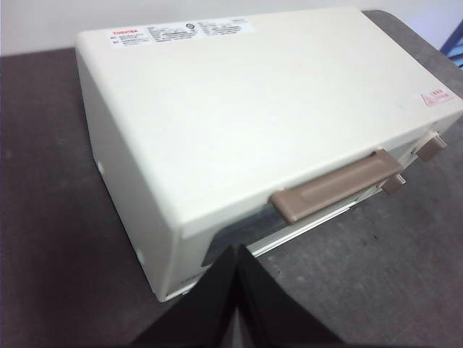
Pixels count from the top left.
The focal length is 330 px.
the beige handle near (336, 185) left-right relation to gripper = Right
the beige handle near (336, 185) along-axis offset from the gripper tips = 14.4 cm
